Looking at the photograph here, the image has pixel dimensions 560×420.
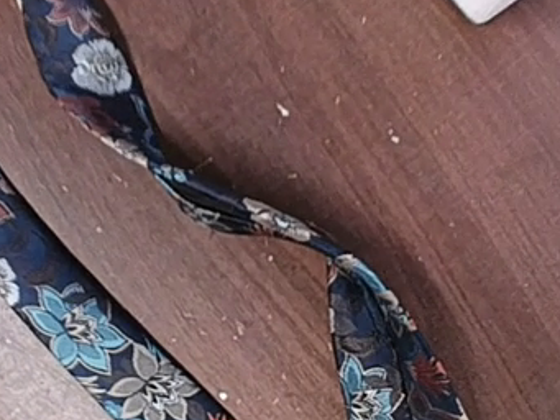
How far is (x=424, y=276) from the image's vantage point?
22.1cm

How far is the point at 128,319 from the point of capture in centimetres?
20.9

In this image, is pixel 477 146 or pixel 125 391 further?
pixel 477 146

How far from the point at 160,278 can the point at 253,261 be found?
1.47 inches

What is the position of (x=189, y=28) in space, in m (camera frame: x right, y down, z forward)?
(-0.038, -0.078, 0.228)

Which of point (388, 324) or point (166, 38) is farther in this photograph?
point (166, 38)

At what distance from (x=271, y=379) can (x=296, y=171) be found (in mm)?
83

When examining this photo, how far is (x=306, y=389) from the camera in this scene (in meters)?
0.213

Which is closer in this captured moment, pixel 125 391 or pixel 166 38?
pixel 125 391

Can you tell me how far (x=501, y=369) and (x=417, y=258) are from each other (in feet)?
0.203

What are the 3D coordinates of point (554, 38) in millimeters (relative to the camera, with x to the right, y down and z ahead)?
(134, -80, 240)

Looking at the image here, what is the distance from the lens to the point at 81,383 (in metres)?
0.198

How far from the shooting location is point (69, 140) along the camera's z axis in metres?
0.218

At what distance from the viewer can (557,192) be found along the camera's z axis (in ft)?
0.754

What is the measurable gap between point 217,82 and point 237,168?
0.122 ft

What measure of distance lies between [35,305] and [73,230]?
0.114 feet

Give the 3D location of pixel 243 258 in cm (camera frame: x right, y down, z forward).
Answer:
(-1.4, 1.9, 21.8)

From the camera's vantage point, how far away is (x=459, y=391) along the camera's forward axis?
0.217 metres

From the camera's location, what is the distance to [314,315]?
217mm

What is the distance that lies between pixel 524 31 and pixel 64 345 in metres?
0.244

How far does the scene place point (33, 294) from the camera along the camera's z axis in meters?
0.199
